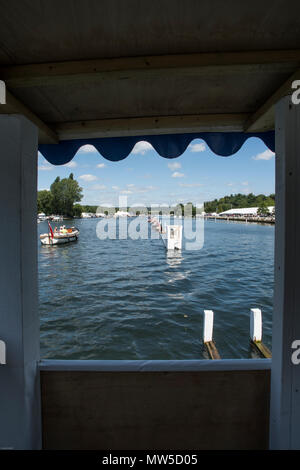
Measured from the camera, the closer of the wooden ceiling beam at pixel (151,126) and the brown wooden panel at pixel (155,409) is the brown wooden panel.
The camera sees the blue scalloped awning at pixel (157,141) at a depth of 196.4 cm.
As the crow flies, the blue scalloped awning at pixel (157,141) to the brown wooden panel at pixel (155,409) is 154.6 cm.
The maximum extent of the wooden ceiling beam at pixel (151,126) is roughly 116.9 cm.
